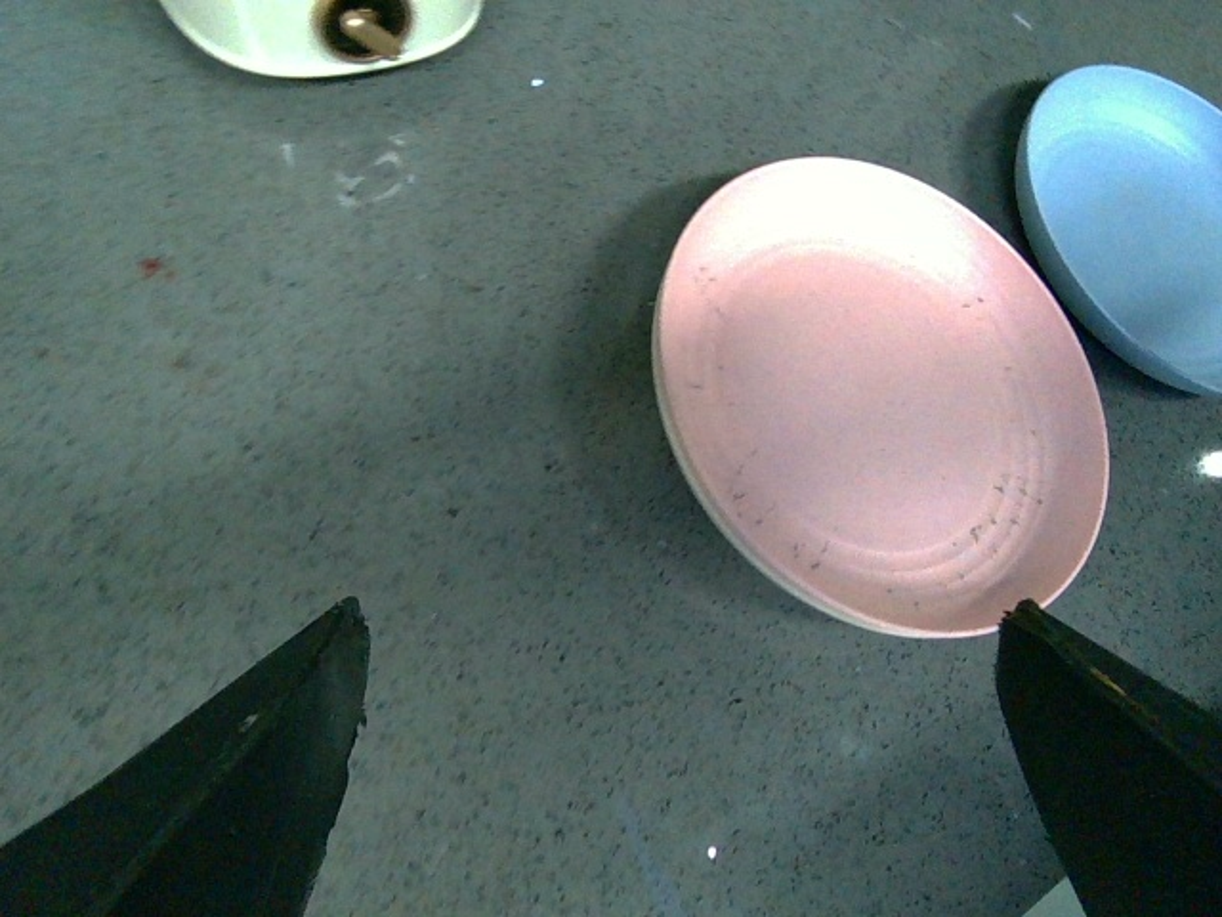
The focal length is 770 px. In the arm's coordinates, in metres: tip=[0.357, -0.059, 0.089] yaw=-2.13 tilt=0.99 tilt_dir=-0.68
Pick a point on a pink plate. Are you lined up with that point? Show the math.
Pink plate: at (881, 396)
Where the gripper would land if lowered vertically: (529, 756)
Error right in the image ~ 0.147 m
Error up in the image ~ 0.155 m
Image right, in the arm's axes = (cos(yaw), sin(yaw)) = (cos(-2.13), sin(-2.13)) = (-0.531, -0.848)
Image up, in the arm's axes = (-sin(yaw), cos(yaw)) = (0.848, -0.531)
Move = error right * image right + error up * image up = 0.147 * (-0.531, -0.848) + 0.155 * (0.848, -0.531) = (0.053, -0.207) m
New position = tip + move = (0.357, -0.059) + (0.053, -0.207) = (0.410, -0.266) m
Length of the move = sqrt(0.053**2 + (-0.207)**2) = 0.214 m
Lined up (within 0.02 m)? 0.214 >= 0.02, so no
